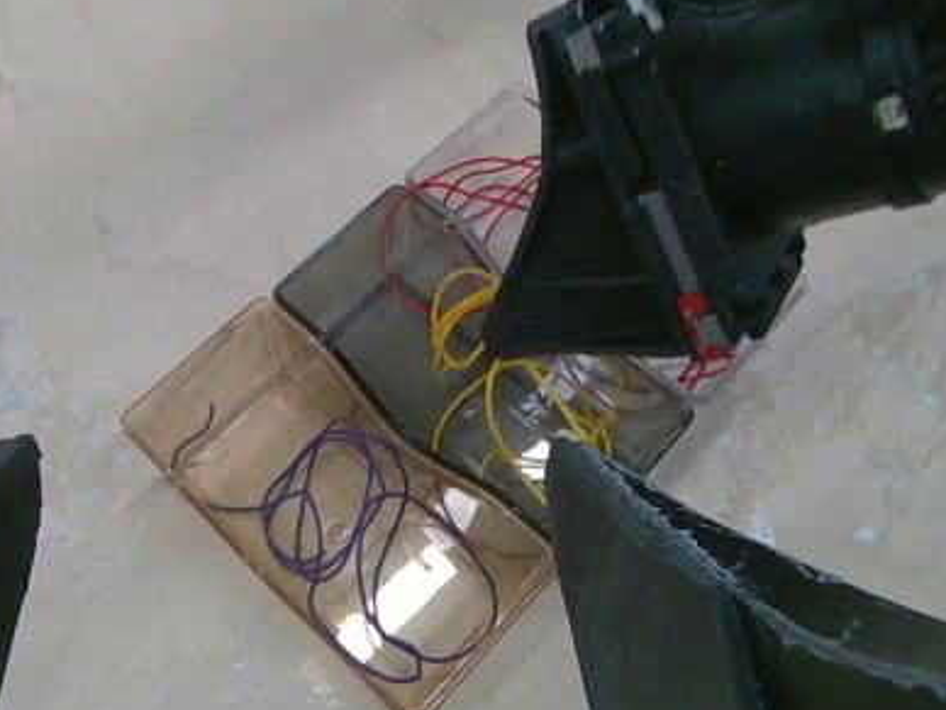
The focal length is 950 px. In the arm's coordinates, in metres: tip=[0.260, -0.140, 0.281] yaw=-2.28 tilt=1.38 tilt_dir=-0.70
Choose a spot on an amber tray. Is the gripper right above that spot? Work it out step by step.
Amber tray: pixel (232, 415)
Where the gripper would land: (356, 708)
Offset right in the image ≈ -0.055 m
Offset up in the image ≈ 0.125 m
Image right, in the arm's axes = (cos(yaw), sin(yaw)) = (cos(-2.28), sin(-2.28)) = (-0.651, -0.759)
Image up, in the arm's axes = (-sin(yaw), cos(yaw)) = (0.759, -0.651)
Move = offset right × image right + offset up × image up = -0.055 × (-0.651, -0.759) + 0.125 × (0.759, -0.651) = (0.131, -0.040) m
New position = tip + move = (0.260, -0.140) + (0.131, -0.040) = (0.391, -0.180) m
Length of the move = √(0.131² + (-0.040)²) = 0.137 m
Lined up (within 0.02 m)? 0.137 ≥ 0.02, so no
